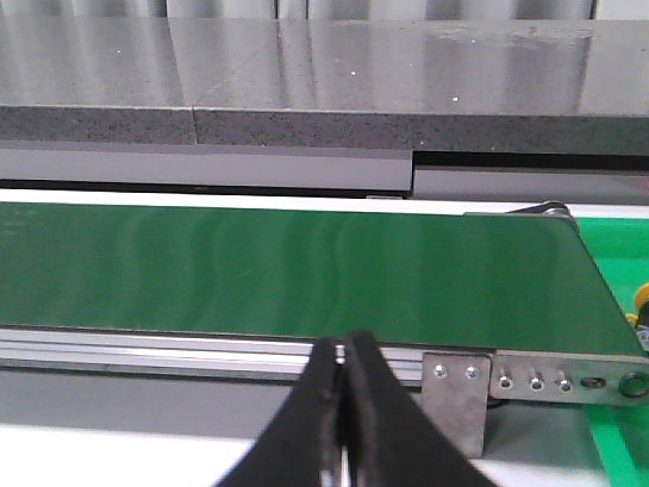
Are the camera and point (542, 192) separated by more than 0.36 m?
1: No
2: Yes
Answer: 2
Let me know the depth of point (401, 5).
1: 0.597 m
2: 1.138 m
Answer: 2
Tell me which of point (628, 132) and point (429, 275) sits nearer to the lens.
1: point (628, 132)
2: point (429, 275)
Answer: 2
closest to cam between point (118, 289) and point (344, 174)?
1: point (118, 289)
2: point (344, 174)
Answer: 1
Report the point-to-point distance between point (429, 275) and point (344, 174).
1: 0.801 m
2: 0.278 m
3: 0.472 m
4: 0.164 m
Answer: 2
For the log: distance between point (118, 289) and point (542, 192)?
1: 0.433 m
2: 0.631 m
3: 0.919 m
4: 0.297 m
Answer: 1
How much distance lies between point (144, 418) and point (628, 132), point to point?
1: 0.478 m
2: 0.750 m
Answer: 1
